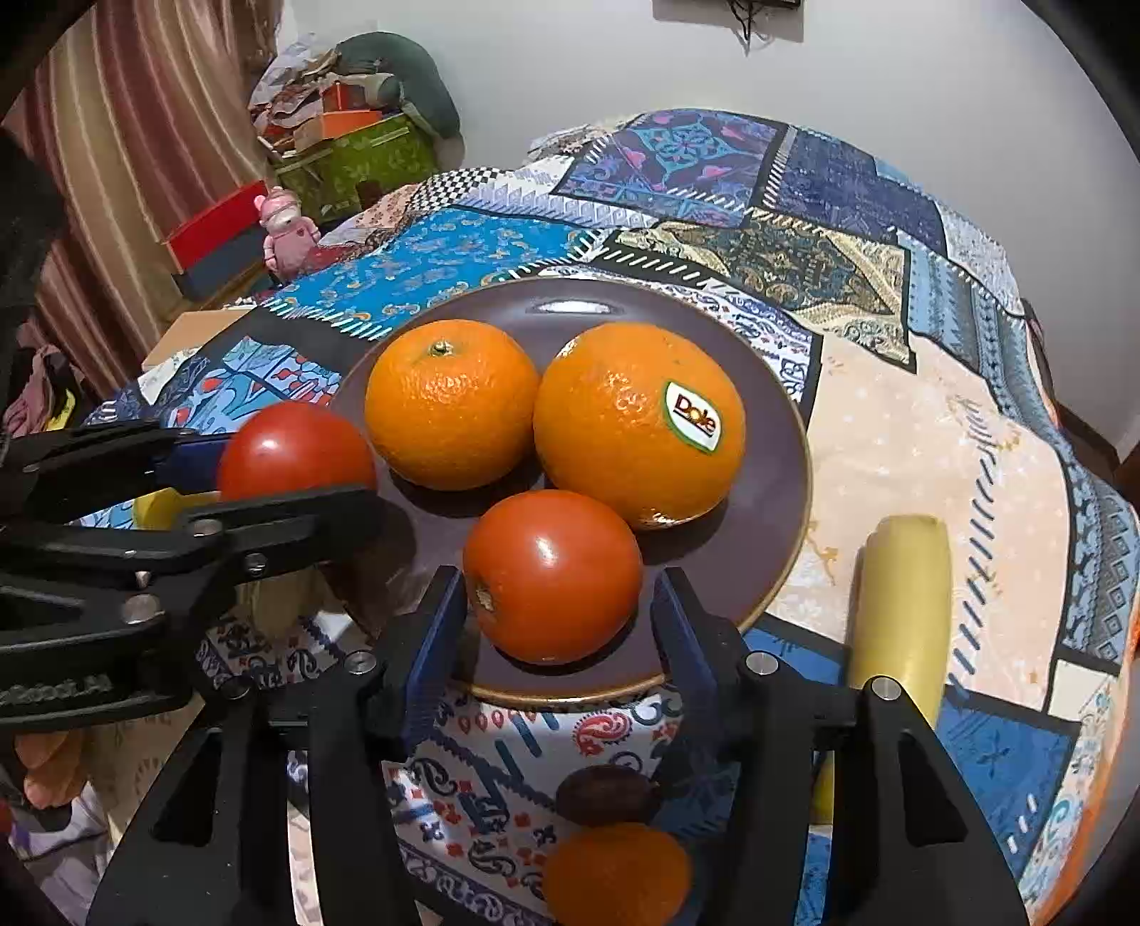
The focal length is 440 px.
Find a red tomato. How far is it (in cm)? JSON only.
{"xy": [552, 567], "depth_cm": 10.0}
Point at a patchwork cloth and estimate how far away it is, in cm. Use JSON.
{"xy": [876, 300], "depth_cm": 27.7}
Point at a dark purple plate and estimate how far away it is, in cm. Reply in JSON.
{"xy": [738, 554], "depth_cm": 13.6}
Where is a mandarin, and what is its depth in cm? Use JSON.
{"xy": [449, 399], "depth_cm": 13.2}
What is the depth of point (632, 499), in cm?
11.8
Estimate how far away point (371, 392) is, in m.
0.143
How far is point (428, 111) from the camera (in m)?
1.081
